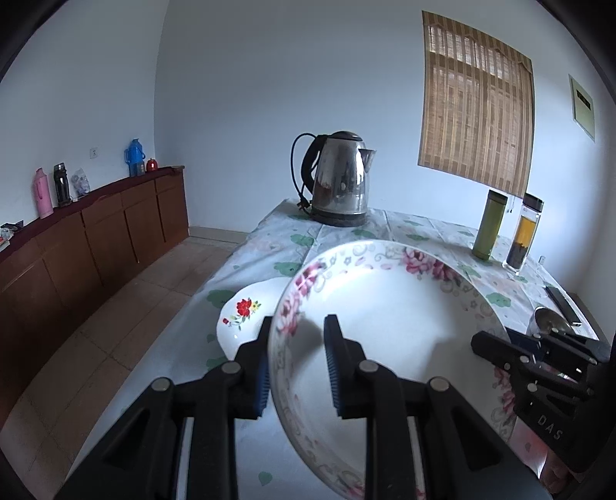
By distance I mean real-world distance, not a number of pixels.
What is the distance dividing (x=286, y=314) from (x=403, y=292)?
97mm

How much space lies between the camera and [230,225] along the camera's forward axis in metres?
2.232

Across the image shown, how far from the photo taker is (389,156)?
5.226 feet

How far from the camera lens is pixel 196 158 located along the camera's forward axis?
6.413 feet

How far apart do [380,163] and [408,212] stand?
466 millimetres

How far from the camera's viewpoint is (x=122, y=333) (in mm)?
1135

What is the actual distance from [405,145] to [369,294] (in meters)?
1.811

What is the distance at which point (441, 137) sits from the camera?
143.5 centimetres

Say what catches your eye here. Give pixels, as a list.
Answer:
- wooden sideboard [96,246]

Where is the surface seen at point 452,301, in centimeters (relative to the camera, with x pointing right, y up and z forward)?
(11.9, -3.0, 15.6)

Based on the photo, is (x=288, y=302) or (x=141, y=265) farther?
(x=141, y=265)

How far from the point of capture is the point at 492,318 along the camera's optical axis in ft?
0.433

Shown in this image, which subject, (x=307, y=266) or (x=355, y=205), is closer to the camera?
(x=307, y=266)

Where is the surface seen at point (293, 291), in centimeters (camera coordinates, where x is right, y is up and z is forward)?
(-0.4, -1.5, 12.1)

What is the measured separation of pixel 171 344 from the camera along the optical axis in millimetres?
243

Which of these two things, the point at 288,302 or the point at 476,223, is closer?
the point at 288,302

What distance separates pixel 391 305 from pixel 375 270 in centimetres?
2.7

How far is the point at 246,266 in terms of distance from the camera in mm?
407
